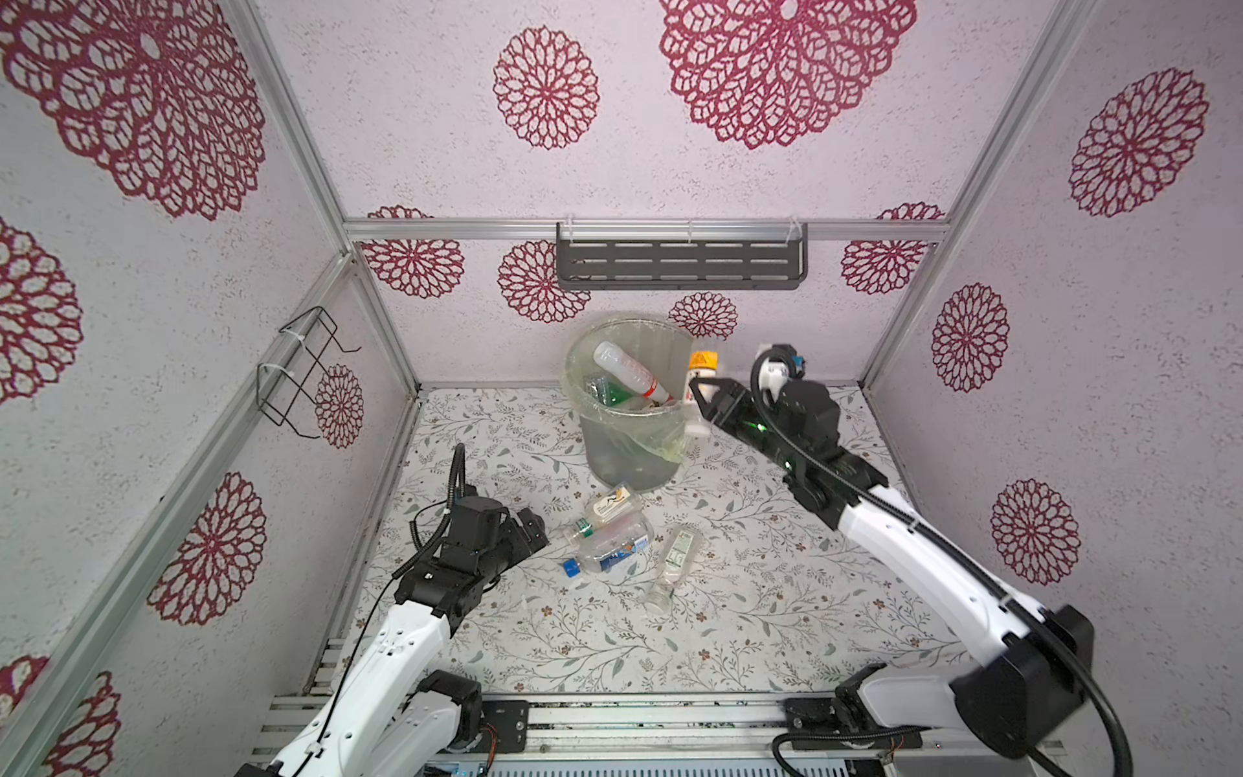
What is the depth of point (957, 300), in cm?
96.4
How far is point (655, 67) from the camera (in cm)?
75.7
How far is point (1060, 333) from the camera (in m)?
0.746
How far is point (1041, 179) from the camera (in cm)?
77.3
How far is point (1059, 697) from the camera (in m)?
0.434
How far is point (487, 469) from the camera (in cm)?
108.1
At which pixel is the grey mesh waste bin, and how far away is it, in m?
(623, 463), 1.033 m
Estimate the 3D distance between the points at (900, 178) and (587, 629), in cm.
100.5
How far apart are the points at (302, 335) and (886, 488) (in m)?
0.890
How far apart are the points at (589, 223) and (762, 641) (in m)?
0.833
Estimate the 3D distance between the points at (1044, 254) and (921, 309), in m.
0.304
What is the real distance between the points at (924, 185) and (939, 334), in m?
0.301
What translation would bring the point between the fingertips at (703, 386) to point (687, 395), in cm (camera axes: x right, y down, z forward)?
-2.8, 1.5, -2.0
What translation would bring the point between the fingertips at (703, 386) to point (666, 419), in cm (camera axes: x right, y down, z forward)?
-5.1, 5.0, 6.1
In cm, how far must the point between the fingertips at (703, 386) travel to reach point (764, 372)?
10.8
